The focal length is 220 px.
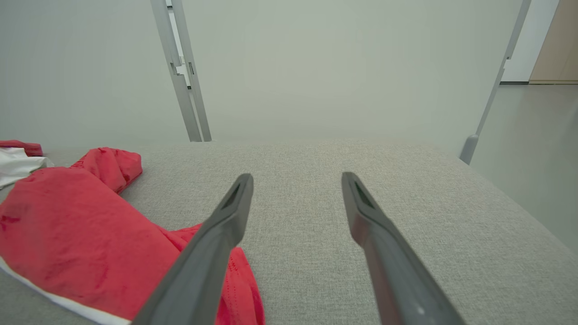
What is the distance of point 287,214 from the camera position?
0.274 metres

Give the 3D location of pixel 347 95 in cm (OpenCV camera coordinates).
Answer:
(19.1, -21.7, 72.4)

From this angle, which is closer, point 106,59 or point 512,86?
point 106,59

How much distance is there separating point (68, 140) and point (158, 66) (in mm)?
477

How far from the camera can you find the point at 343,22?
62.2 cm

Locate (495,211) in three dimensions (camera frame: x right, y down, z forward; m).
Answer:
(0.265, 0.064, 0.276)

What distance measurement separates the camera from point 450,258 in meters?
0.218

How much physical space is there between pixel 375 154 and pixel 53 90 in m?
1.014

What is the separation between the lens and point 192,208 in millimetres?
285

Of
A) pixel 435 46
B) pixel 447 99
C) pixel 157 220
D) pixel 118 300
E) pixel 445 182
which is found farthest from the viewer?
pixel 447 99

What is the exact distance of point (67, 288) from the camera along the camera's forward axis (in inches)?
6.83

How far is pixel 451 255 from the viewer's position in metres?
0.221

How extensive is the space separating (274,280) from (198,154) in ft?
0.971

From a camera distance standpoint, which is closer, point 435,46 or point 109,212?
point 109,212

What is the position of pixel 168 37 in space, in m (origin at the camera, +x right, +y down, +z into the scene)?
(-0.351, -0.365, 0.641)

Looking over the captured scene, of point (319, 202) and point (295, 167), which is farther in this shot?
point (295, 167)

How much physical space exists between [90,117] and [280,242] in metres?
0.887

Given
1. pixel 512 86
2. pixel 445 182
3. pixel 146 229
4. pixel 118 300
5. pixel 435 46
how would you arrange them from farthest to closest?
pixel 512 86 → pixel 435 46 → pixel 445 182 → pixel 146 229 → pixel 118 300

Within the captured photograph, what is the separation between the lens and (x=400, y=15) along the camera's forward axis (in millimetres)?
611

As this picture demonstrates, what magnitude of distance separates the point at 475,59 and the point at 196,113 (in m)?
0.912

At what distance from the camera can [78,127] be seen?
2.524 feet

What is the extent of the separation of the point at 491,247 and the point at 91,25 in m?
1.005

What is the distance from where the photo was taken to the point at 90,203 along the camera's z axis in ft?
0.728
